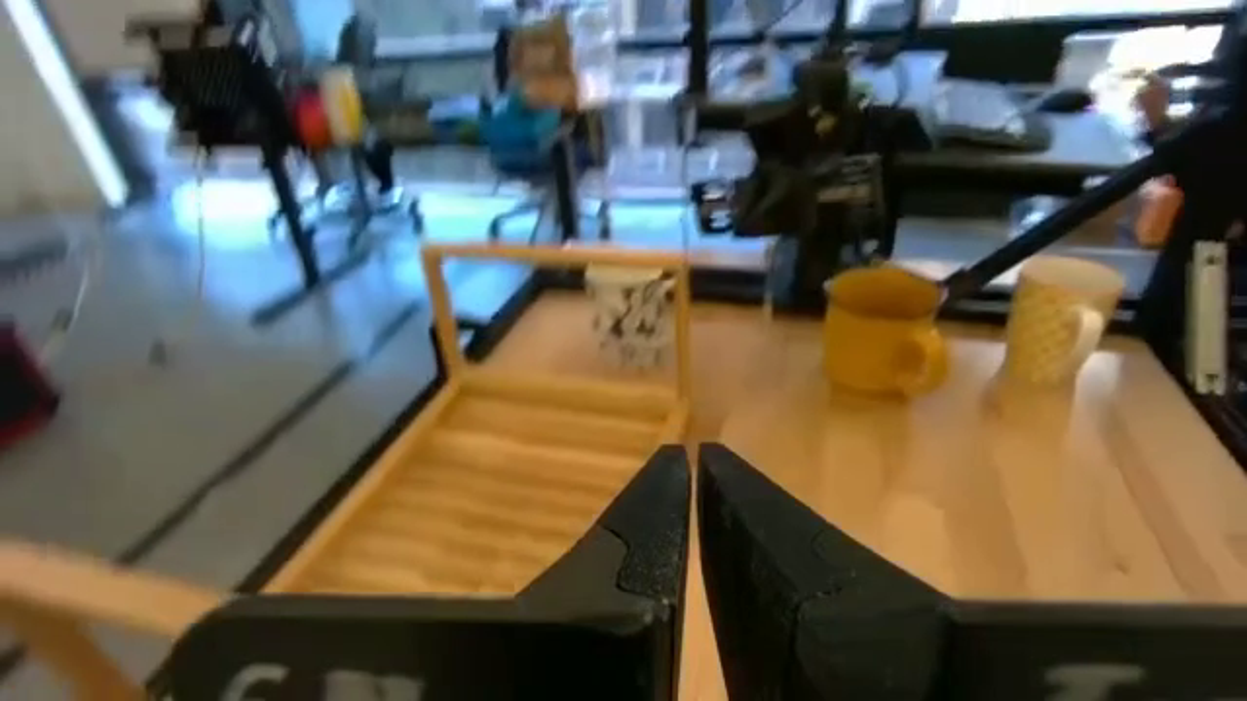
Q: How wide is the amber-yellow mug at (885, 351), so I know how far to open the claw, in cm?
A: roughly 10.4 centimeters
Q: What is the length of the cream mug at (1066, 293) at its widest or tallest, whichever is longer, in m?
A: Approximately 0.125 meters.
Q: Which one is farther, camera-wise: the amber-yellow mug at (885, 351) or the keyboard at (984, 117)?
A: Looks like the keyboard.
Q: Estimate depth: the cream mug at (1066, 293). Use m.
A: It's about 0.577 meters away.
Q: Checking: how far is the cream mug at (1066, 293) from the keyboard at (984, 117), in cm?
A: Close to 72.5 centimeters.
